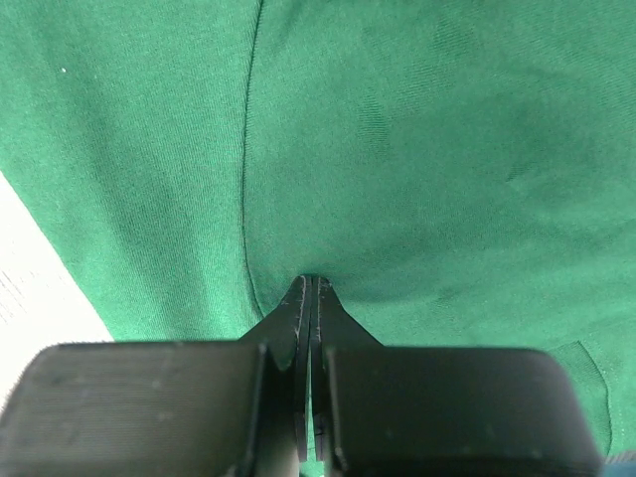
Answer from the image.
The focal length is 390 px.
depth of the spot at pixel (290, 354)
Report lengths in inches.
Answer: approx. 2.9 in
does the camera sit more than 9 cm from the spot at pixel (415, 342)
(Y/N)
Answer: Y
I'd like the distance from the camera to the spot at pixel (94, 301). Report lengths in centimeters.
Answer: approx. 14.8 cm
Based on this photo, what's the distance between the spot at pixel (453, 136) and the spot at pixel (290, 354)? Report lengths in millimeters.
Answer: approx. 86 mm
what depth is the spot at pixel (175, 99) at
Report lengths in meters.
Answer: approx. 0.111 m
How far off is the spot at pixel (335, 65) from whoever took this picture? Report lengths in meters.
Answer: approx. 0.107 m
